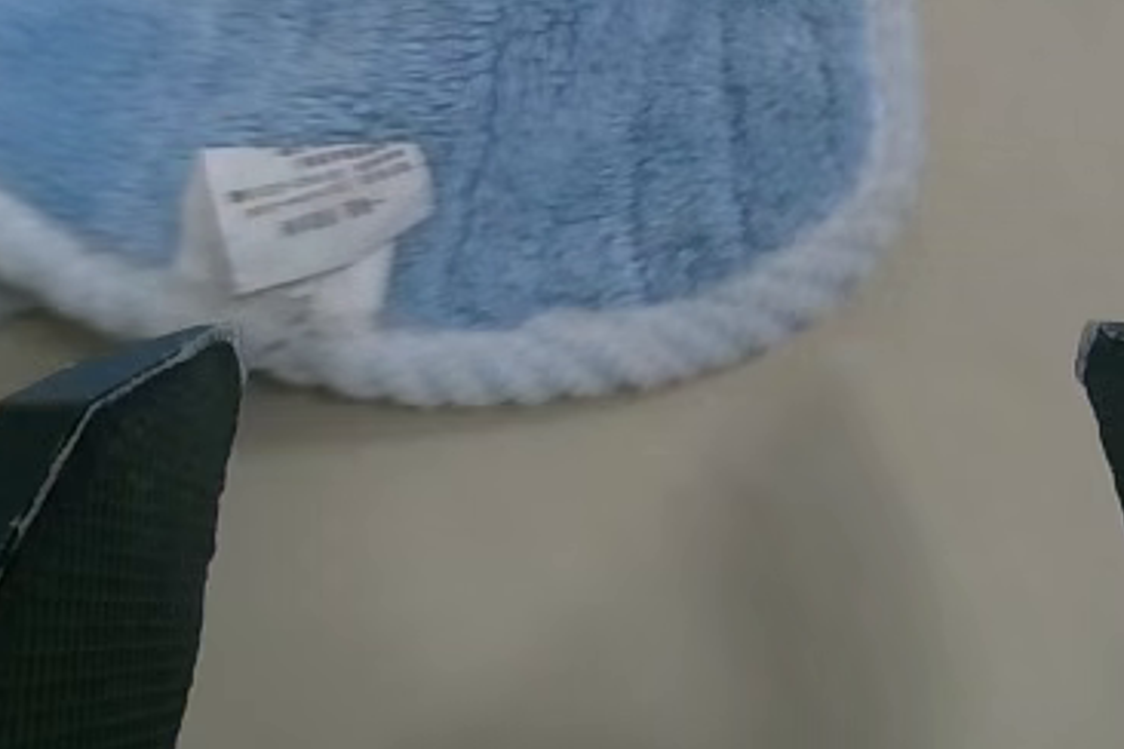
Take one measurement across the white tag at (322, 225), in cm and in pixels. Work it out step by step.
Actual size ≈ 2.3 cm
Edges: (217, 228), (420, 223)
Apparent size = √((420 - 217)² + (228 - 223)²) = 203 px
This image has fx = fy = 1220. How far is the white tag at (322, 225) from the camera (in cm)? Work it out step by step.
Depth = focal length × actual size / apparent size = 1220 × 2.3 / 203 = 13.8 cm
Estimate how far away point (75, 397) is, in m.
0.076
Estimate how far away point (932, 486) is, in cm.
12.9
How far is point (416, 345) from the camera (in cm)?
13.4
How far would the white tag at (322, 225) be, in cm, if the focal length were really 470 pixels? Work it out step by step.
Depth = focal length × actual size / apparent size = 470 × 2.3 / 203 = 5.3 cm
